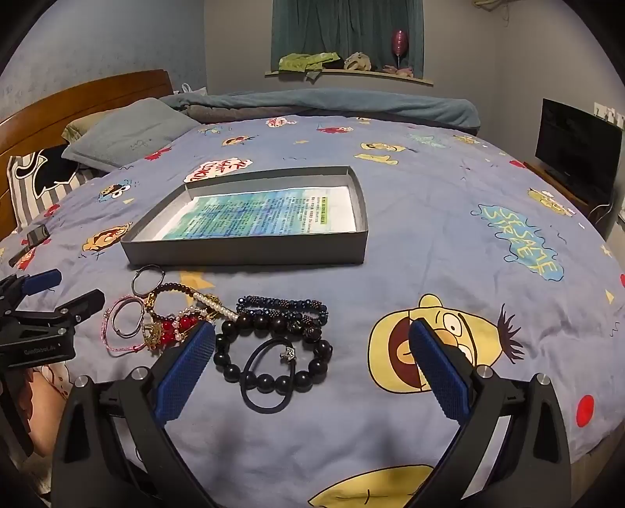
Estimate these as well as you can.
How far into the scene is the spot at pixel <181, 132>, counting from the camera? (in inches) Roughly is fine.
37 in.
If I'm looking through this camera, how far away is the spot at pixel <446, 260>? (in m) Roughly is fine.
It's roughly 0.22 m from the lens.
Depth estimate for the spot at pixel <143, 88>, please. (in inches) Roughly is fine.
Depth: 41 in.
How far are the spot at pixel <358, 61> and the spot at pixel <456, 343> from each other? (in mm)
It's about 2585 mm.
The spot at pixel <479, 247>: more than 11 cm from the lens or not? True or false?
true
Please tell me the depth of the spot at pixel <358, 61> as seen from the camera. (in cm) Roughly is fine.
Somewhere near 176 cm.
